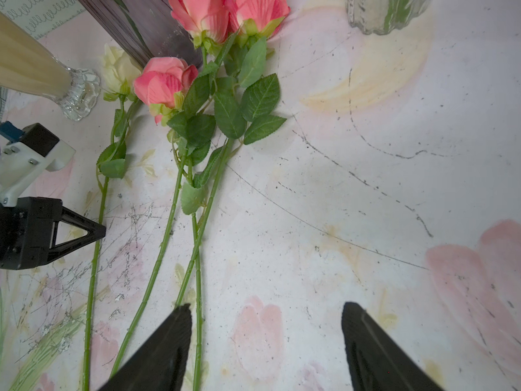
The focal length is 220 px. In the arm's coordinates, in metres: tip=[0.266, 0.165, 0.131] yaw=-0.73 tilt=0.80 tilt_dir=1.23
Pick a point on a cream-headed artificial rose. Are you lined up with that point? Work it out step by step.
Cream-headed artificial rose: pixel (118, 70)
Spot straight below the gripper: (312, 283)
Error right in the picture ≈ -0.233 m
Error up in the picture ≈ 0.239 m
Picture right, in the arm's axes = (cos(yaw), sin(yaw)) = (cos(-0.73), sin(-0.73)) = (0.745, -0.667)
Picture up, in the arm's axes = (-sin(yaw), cos(yaw)) = (0.667, 0.745)
Move = error right × picture right + error up × picture up = -0.233 × (0.745, -0.667) + 0.239 × (0.667, 0.745) = (-0.014, 0.333) m
Goal = tip + move = (0.266, 0.165) + (-0.014, 0.333) = (0.252, 0.498) m
Length of the move = √((-0.014)² + 0.333²) = 0.333 m
Lined up (within 0.02 m)? 0.333 ≥ 0.02, so no
